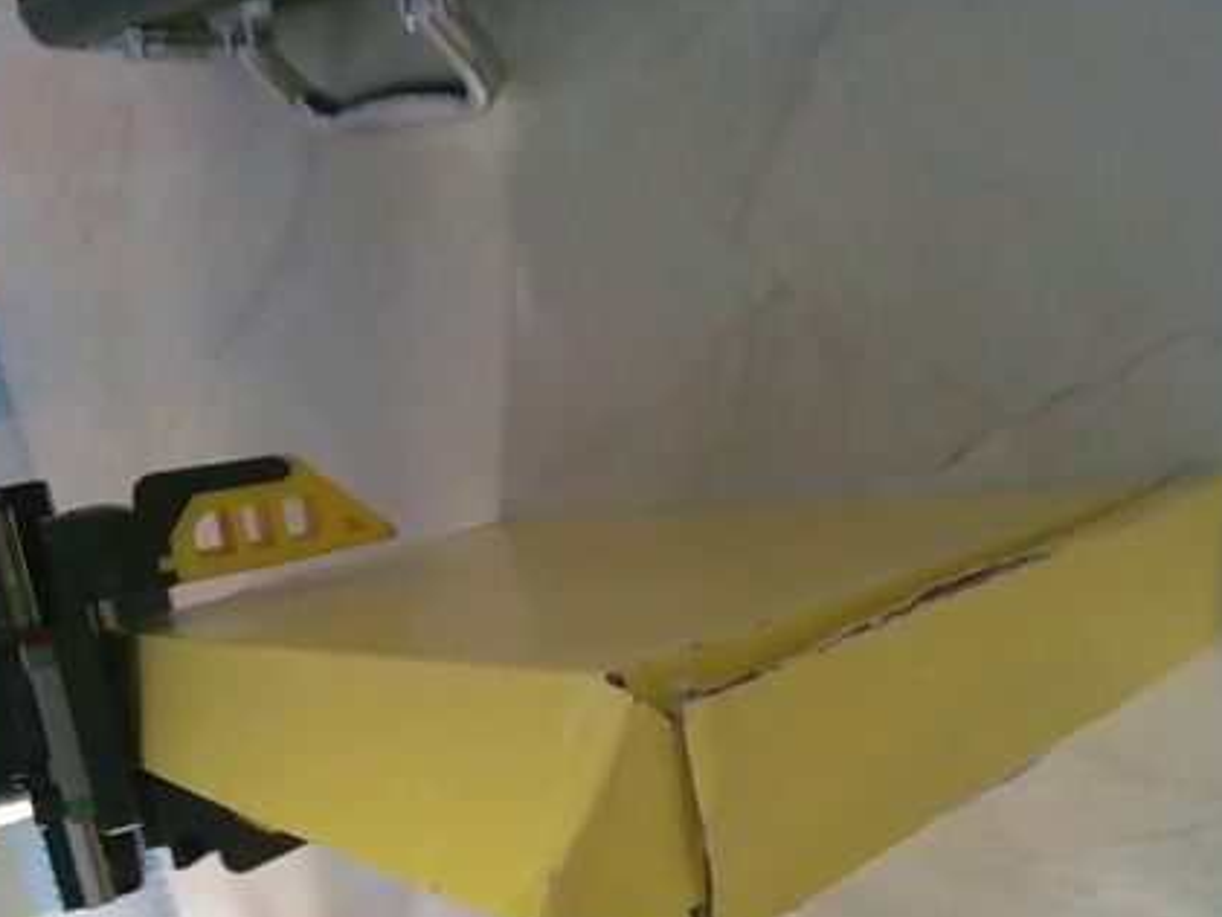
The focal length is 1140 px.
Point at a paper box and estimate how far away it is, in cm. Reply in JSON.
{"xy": [700, 718], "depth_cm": 12.3}
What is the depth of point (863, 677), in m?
0.138
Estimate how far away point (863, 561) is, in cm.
17.0
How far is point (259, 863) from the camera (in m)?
0.265
